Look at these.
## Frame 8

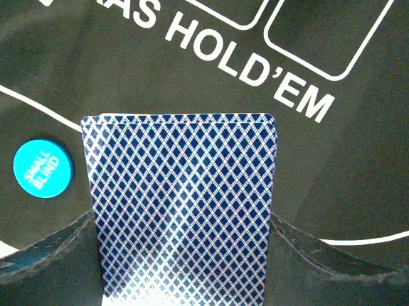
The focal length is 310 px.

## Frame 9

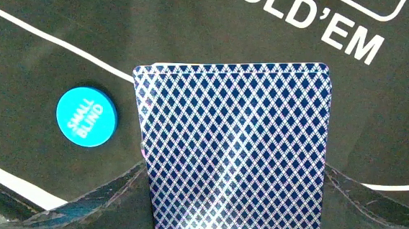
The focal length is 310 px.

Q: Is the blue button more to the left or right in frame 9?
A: left
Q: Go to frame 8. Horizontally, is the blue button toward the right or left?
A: left
